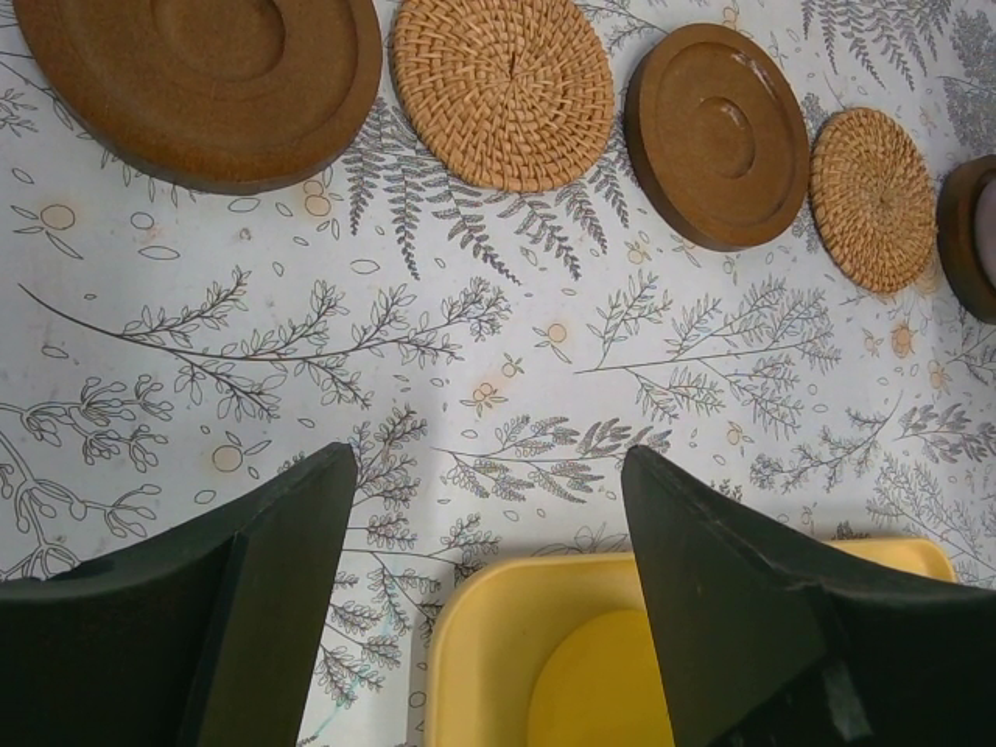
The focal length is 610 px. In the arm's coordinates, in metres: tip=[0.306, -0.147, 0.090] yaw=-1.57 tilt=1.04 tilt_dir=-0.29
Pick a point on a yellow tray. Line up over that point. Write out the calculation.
Yellow tray: at (500, 631)
Going straight down, the gripper lands at: (395, 451)
Gap right in the picture ≈ 0.041 m
Gap up in the picture ≈ -0.068 m
Picture right, in the arm's axes = (cos(yaw), sin(yaw)) = (cos(-1.57), sin(-1.57)) = (0.001, -1.000)
Picture up, in the arm's axes = (-sin(yaw), cos(yaw)) = (1.000, 0.001)
Move = gap right × picture right + gap up × picture up = 0.041 × (0.001, -1.000) + (-0.068) × (1.000, 0.001) = (-0.068, -0.041) m
Goal = tip + move = (0.306, -0.147) + (-0.068, -0.041) = (0.238, -0.188) m
Length of the move = √((-0.068)² + (-0.041)²) = 0.079 m
Lined up already (within 0.02 m)? 0.079 ≥ 0.02, so no
